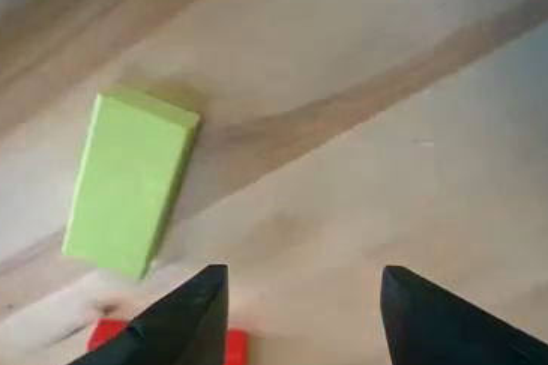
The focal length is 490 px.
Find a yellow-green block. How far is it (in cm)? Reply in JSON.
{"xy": [140, 128], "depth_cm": 14.4}
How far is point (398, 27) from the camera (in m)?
0.140
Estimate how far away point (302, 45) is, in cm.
14.4
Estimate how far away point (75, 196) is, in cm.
15.6
